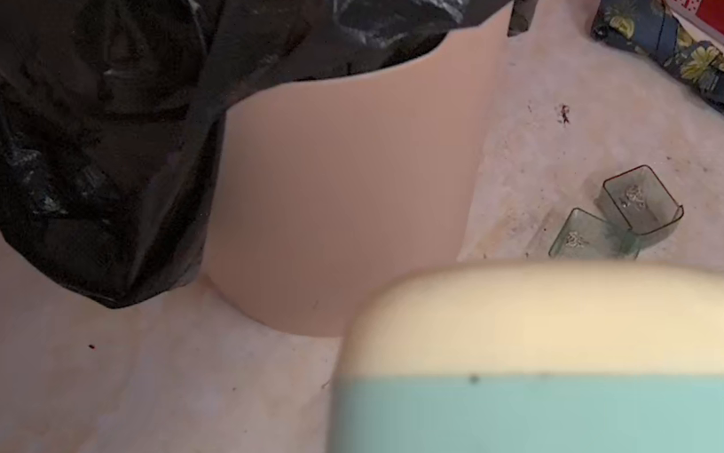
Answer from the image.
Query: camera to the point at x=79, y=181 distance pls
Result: 310 mm
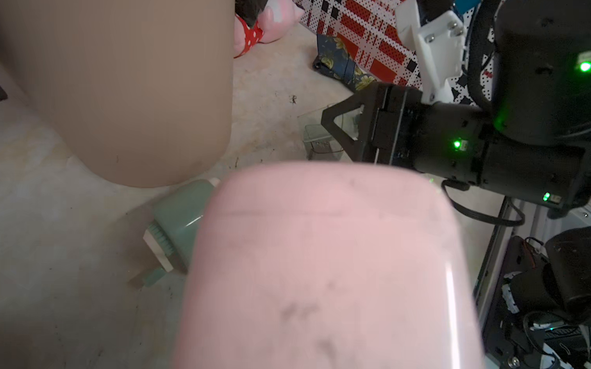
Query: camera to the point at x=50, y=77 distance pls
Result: 218 mm
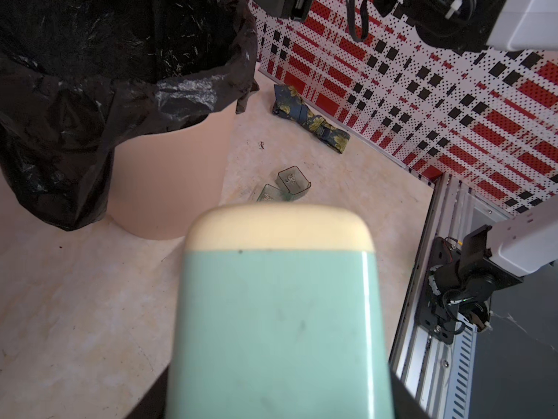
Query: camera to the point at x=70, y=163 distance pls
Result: 209 mm
